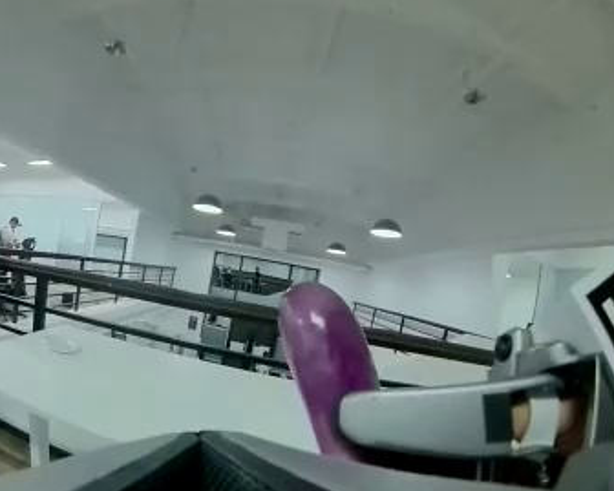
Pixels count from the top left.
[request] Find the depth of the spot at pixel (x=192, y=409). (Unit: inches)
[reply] 22.9 inches
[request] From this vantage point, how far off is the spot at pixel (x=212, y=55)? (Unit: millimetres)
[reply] 2886 millimetres
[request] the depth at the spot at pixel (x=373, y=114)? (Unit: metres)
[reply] 3.835 metres
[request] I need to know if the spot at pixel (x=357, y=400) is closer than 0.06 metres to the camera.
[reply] no
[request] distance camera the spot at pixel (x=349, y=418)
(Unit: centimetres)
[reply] 11.9 centimetres
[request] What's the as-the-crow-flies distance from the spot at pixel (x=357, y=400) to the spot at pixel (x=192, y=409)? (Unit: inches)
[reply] 25.7 inches
